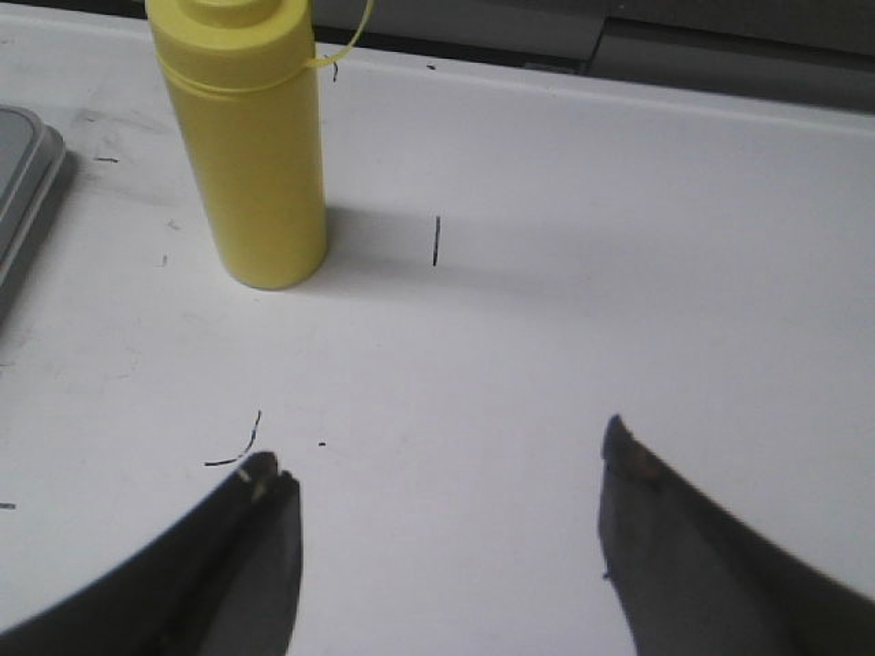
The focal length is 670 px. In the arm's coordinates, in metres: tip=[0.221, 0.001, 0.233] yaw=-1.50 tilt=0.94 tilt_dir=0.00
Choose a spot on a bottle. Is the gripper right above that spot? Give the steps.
Bottle: pixel (235, 58)
Spot straight below the gripper: (410, 655)
Error right in the picture ≈ -0.071 m
Error up in the picture ≈ 0.178 m
Picture right, in the arm's axes = (cos(yaw), sin(yaw)) = (cos(-1.50), sin(-1.50)) = (0.071, -0.997)
Picture up, in the arm's axes = (-sin(yaw), cos(yaw)) = (0.997, 0.071)
Move = error right × picture right + error up × picture up = -0.071 × (0.071, -0.997) + 0.178 × (0.997, 0.071) = (0.172, 0.083) m
Target = tip + move = (0.221, 0.001) + (0.172, 0.083) = (0.393, 0.084) m
Length of the move = √(0.172² + 0.083²) = 0.191 m
Lined up (within 0.02 m)? 0.191 ≥ 0.02, so no
